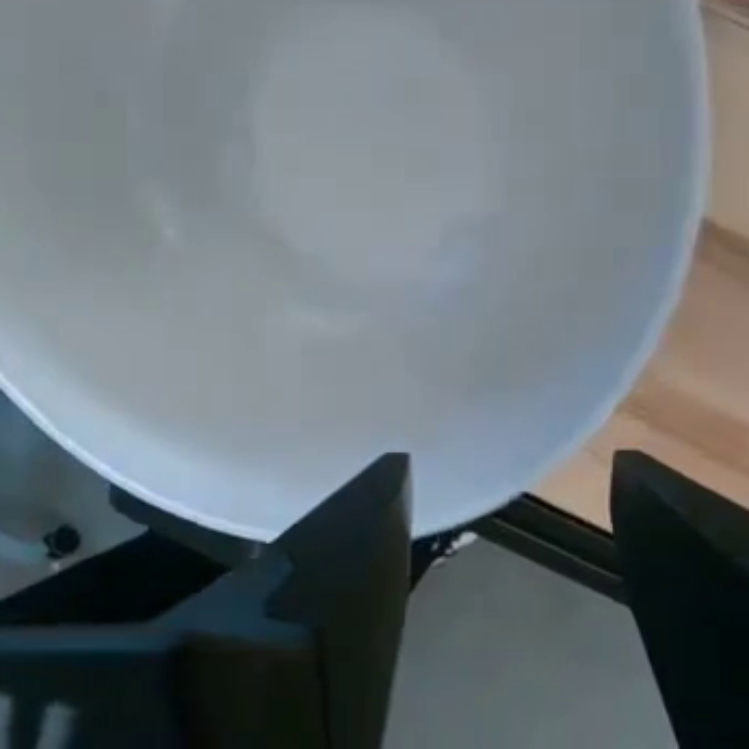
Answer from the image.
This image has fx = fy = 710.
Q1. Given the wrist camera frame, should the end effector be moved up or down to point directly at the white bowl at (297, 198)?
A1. Up.

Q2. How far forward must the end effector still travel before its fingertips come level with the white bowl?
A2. 9.5 cm.

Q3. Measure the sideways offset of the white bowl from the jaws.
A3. 5.2 cm to the left.

